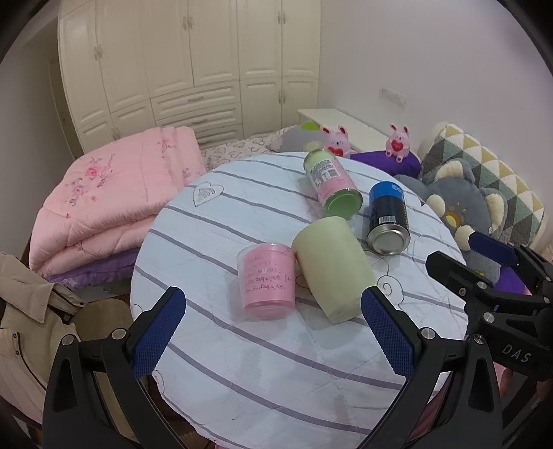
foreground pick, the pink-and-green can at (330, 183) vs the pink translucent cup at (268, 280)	the pink translucent cup
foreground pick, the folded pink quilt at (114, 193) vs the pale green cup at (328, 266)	the pale green cup
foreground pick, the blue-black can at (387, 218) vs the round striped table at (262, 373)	the round striped table
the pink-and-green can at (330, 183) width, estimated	6.1 centimetres
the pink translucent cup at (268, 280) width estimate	6.0 centimetres
